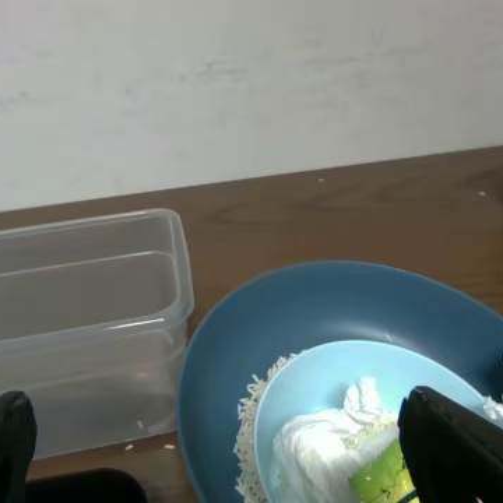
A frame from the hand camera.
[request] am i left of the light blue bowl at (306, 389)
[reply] yes
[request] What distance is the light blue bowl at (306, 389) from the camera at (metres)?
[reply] 0.244
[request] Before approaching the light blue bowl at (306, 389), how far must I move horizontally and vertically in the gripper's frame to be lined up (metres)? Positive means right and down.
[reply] (0.047, 0.101)
